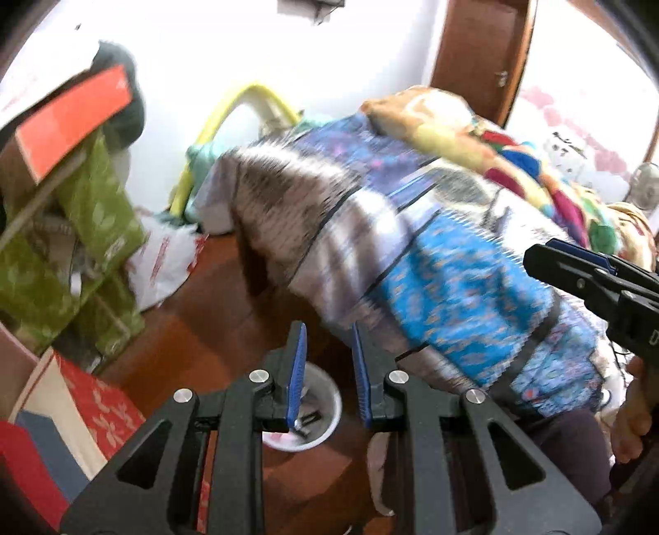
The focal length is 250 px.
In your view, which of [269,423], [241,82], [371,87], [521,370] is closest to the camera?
[269,423]

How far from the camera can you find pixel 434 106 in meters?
0.672

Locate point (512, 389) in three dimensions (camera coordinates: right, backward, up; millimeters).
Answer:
(289, -287, -195)

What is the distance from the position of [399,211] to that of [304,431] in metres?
0.540

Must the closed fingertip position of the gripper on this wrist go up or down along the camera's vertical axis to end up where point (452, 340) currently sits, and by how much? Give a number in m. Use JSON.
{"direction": "down", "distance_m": 0.073}

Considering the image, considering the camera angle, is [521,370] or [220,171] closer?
[521,370]

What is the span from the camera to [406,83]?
198.7 cm

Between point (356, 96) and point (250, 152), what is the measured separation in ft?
5.148

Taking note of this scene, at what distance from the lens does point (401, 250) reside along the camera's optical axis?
0.348 m

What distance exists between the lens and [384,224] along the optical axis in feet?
1.122

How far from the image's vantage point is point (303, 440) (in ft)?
1.668

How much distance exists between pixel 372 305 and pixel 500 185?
0.474 meters

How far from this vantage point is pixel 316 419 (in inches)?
21.39

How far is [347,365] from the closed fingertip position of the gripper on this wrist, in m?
0.607

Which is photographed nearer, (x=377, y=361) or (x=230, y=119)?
(x=377, y=361)

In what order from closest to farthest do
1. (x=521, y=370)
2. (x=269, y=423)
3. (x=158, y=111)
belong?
(x=269, y=423), (x=521, y=370), (x=158, y=111)

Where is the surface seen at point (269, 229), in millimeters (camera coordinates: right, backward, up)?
(-106, -436, 65)

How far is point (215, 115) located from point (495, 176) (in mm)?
1016

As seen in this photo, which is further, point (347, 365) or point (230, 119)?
point (230, 119)

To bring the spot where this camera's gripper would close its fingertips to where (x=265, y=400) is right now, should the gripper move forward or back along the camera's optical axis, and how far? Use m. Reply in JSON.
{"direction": "back", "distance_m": 0.059}

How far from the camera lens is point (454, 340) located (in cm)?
32.1

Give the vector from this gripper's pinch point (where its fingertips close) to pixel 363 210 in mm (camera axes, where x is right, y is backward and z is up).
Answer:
(45, -206, 110)

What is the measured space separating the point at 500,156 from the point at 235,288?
92.6 cm

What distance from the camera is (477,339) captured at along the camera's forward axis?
0.315 m

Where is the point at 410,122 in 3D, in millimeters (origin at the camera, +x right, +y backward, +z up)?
(237, -633, 424)

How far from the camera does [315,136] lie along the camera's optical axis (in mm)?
453
